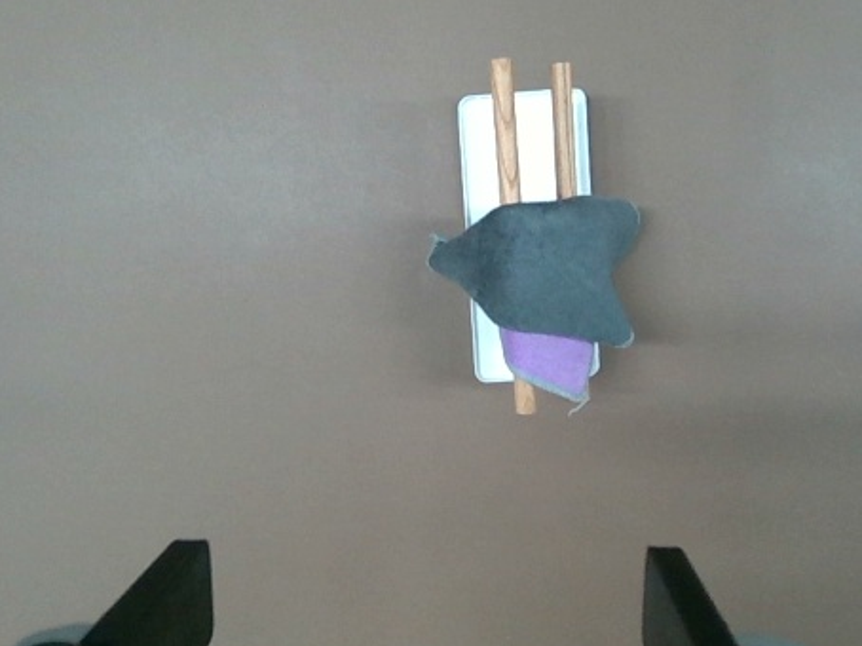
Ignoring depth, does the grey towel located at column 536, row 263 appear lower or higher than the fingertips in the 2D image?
higher
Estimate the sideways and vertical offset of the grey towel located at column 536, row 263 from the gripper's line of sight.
49 millimetres right and 65 millimetres up
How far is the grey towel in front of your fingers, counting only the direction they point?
~331 millimetres
